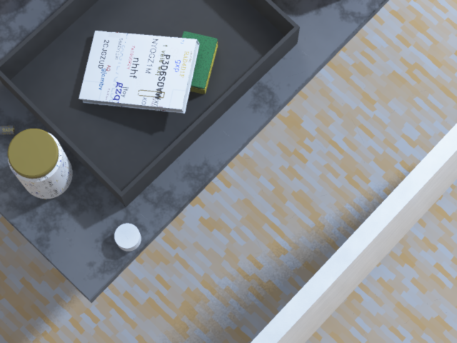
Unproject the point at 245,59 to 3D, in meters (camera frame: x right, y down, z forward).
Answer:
(0.029, -0.188, 1.836)

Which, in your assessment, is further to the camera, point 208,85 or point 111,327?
point 111,327

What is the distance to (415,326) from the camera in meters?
2.408

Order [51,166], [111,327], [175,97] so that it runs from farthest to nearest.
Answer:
[111,327]
[175,97]
[51,166]

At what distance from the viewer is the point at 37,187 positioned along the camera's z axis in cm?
169.9

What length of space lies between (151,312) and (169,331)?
59mm

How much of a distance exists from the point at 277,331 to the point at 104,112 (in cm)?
75.6

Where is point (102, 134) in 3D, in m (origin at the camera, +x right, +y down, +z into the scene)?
(-0.208, -0.061, 1.805)

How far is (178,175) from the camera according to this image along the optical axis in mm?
1790

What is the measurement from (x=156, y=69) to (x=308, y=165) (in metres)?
0.792

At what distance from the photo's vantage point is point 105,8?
186.0cm

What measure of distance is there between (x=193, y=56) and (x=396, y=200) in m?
0.678

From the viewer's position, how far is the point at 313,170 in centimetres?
249.6

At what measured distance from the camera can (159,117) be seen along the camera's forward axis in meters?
1.812

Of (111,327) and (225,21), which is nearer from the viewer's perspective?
(225,21)

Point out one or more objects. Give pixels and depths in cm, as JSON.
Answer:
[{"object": "cap", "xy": [128, 237], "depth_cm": 173.7}, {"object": "jar", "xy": [40, 163], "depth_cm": 165.0}]

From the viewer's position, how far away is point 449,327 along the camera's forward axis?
2.407 metres

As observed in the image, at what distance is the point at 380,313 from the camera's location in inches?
95.10
